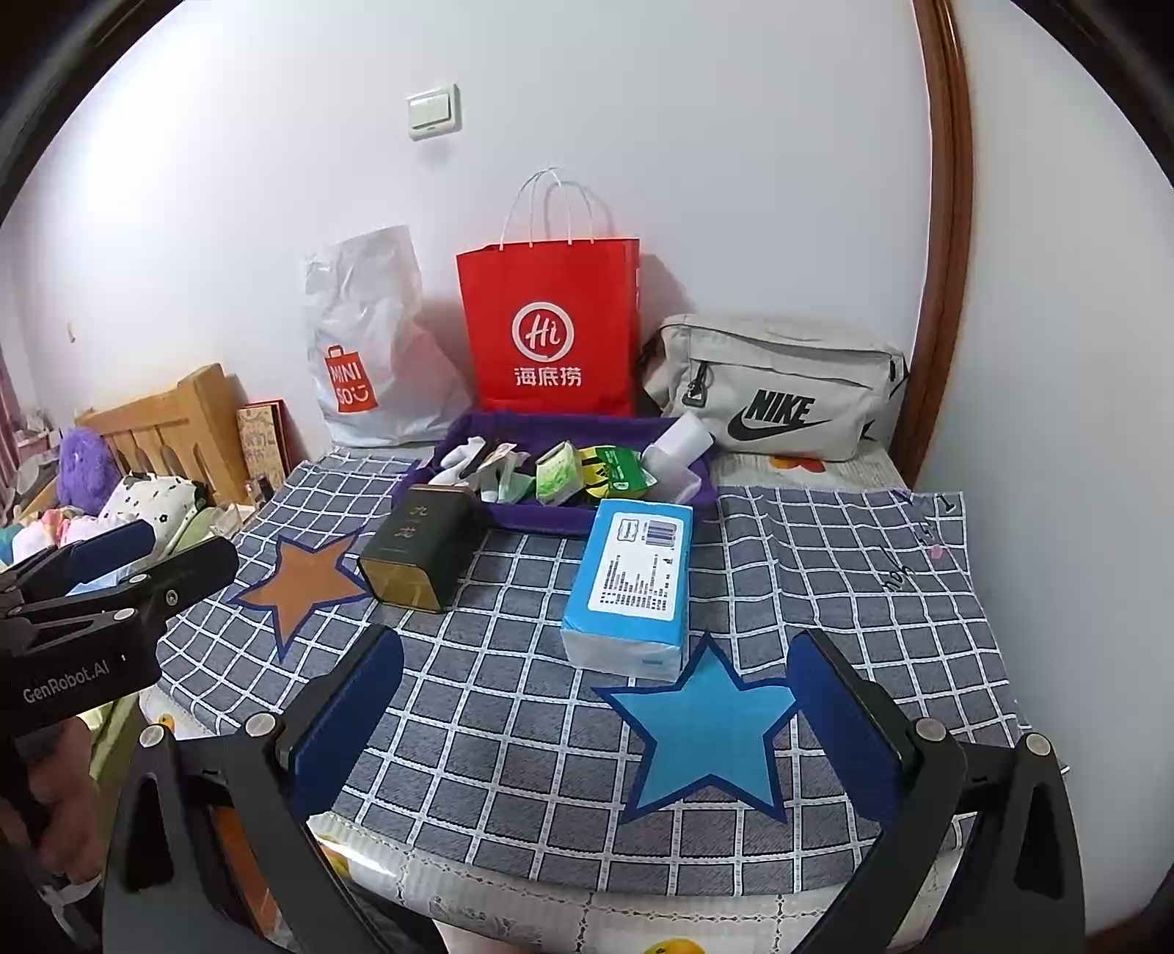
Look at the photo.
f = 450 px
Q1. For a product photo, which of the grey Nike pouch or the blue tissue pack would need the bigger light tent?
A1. the grey Nike pouch

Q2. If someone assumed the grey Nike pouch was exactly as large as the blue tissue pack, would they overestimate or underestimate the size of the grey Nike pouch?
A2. underestimate

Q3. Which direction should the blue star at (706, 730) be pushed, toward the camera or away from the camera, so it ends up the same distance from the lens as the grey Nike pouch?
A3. away from the camera

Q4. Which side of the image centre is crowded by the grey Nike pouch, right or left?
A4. right

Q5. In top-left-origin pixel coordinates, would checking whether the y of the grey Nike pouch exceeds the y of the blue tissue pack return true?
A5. no

